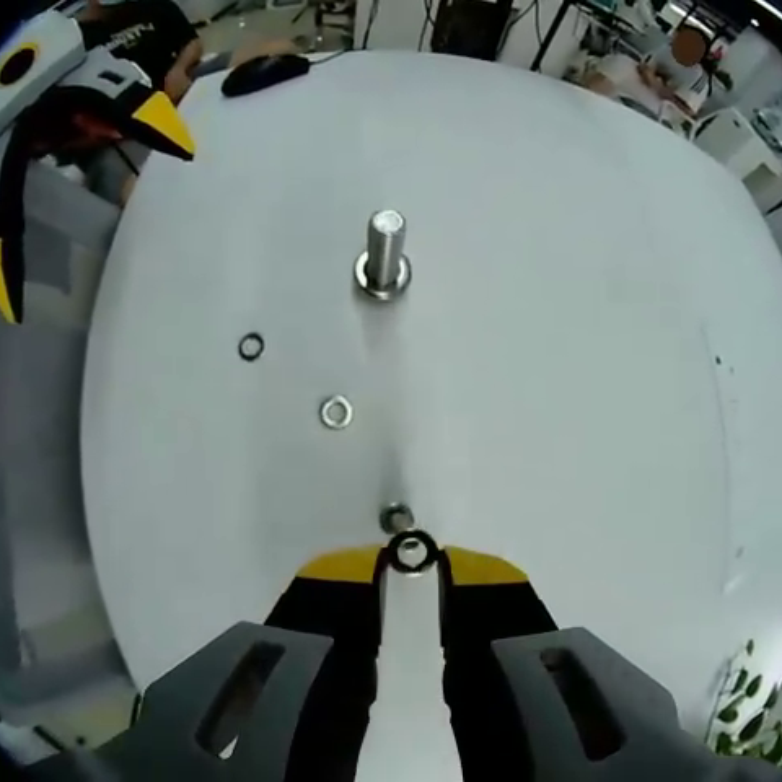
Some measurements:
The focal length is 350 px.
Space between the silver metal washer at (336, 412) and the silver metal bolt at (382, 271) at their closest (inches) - 2.4 inches
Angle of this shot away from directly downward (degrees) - 12 deg
